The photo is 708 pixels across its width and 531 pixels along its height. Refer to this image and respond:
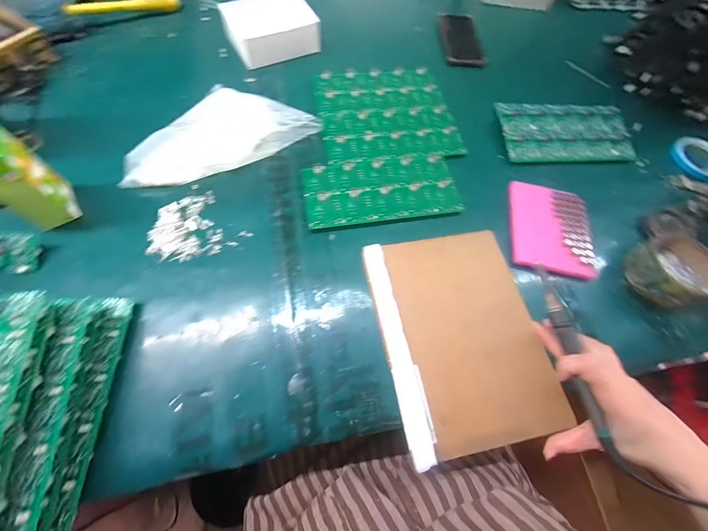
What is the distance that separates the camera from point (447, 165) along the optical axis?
0.473 metres

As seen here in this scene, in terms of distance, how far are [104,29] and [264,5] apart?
29.5cm

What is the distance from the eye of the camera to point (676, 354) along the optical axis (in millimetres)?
381

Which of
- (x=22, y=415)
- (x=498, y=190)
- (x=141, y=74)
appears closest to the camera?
(x=22, y=415)

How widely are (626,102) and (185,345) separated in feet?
2.795

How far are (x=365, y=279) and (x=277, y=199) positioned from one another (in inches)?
6.89

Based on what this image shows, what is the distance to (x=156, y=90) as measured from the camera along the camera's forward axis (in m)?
0.527

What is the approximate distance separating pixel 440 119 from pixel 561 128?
200mm

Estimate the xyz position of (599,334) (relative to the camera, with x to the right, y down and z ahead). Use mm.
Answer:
(319, 89, 388)

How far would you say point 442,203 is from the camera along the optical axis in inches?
17.43

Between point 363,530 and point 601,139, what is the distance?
65.4cm

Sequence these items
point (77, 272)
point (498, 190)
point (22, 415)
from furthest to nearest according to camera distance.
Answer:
point (498, 190) → point (77, 272) → point (22, 415)

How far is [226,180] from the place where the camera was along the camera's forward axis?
0.439m

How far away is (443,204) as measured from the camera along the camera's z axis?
442 millimetres

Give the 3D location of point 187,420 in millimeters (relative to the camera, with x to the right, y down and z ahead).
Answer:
(-175, 162, 312)

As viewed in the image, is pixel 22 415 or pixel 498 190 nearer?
pixel 22 415

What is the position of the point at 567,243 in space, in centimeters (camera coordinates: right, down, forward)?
(29.8, -3.1, 41.6)

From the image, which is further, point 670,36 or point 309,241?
point 670,36

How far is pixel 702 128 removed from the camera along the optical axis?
0.554 metres

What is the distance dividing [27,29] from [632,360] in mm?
1026

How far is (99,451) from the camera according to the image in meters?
0.292

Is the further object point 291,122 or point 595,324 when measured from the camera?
point 291,122

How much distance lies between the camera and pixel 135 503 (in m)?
0.630
